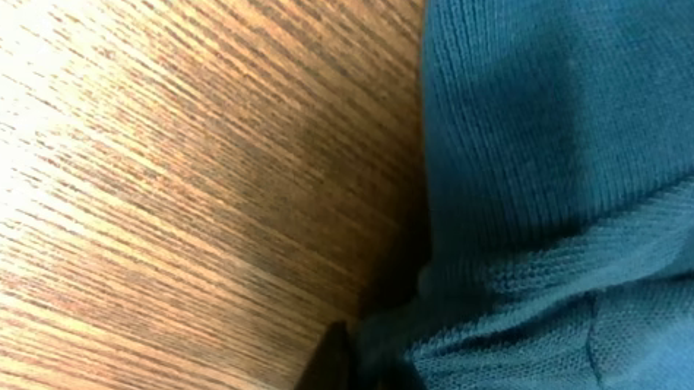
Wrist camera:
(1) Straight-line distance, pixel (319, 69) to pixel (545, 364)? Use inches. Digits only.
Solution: 3.3
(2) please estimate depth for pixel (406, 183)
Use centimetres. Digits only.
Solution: 9.3
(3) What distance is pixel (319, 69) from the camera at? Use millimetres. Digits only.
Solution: 80
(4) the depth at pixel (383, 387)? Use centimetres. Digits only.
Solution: 6.8
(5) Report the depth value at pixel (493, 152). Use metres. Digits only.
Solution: 0.087
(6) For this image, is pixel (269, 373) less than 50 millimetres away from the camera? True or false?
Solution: false
